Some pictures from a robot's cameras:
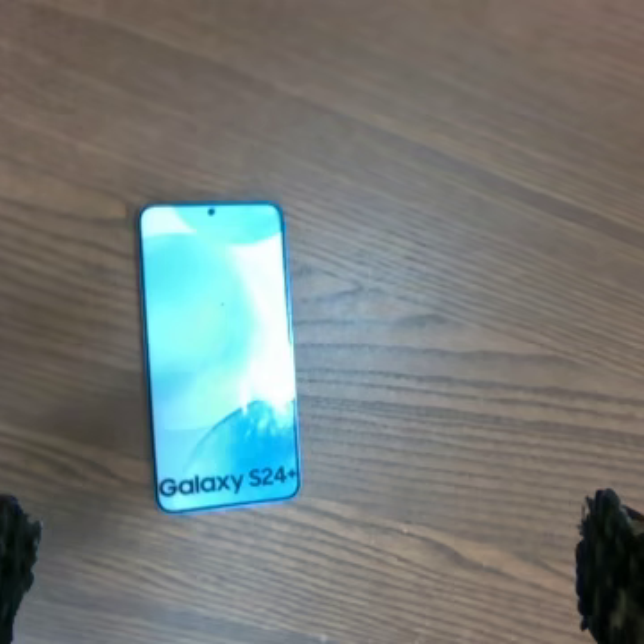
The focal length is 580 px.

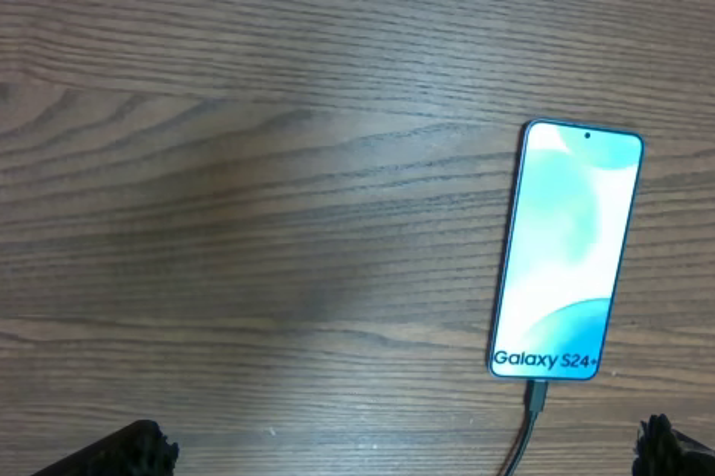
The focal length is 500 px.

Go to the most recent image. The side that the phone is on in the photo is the right.
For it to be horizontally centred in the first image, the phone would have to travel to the right.
